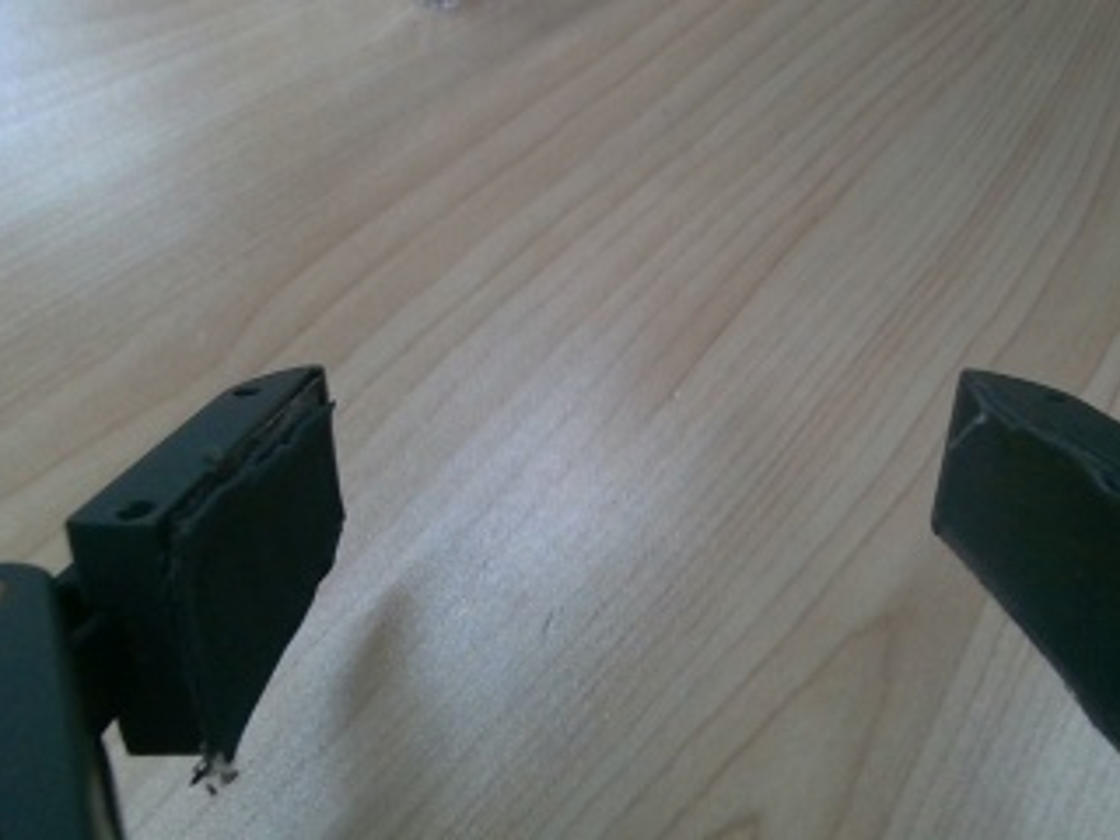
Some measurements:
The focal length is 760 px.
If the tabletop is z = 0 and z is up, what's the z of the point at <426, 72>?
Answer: 0.000 m
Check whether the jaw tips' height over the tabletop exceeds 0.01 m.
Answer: yes
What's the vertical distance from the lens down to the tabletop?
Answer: 0.125 m
